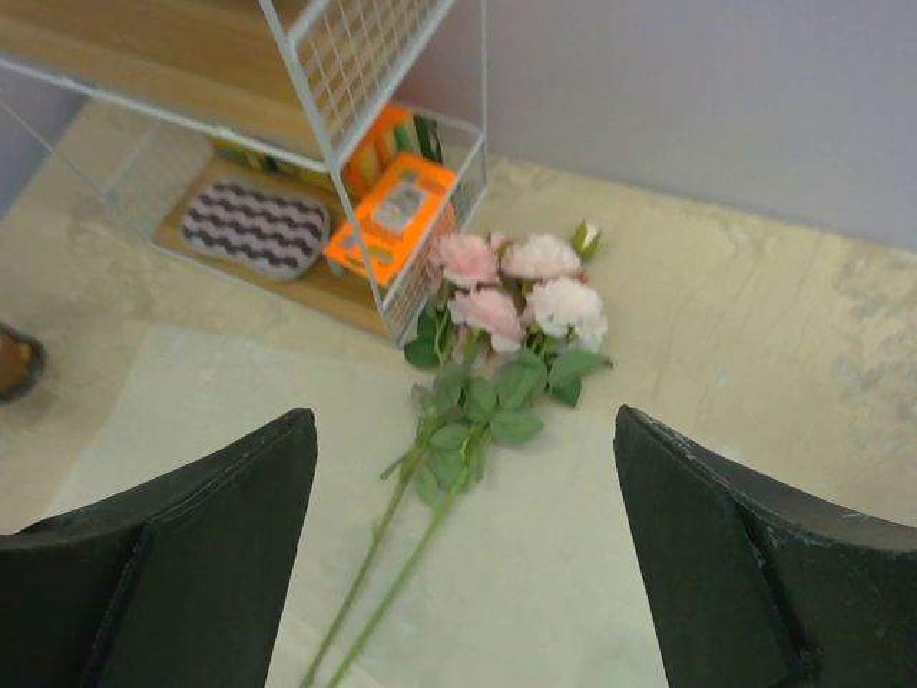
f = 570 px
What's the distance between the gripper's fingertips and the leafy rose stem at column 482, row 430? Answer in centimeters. 32.9
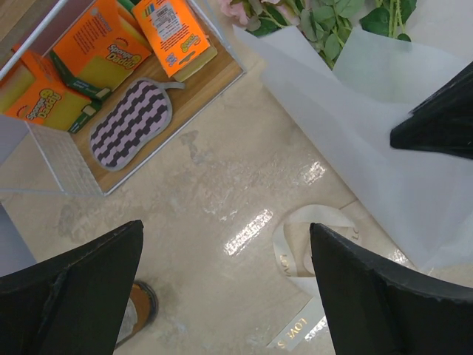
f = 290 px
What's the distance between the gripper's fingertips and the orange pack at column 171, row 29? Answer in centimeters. 34.5
